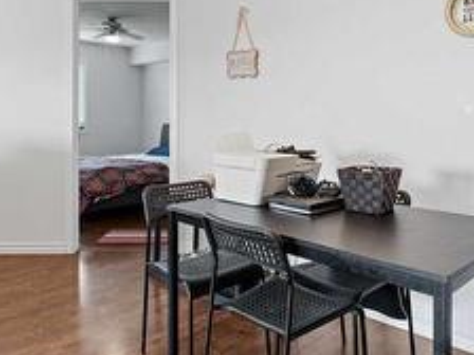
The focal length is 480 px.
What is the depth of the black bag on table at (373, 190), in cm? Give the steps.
Endpoints: (338, 184), (400, 184)
Real size: about 23.4 cm
Size in the image = 400 - 338 = 62 px
Distance from the camera = focal length * real size / size in the image = 480 * 23.4 / 62 = 181.2 cm
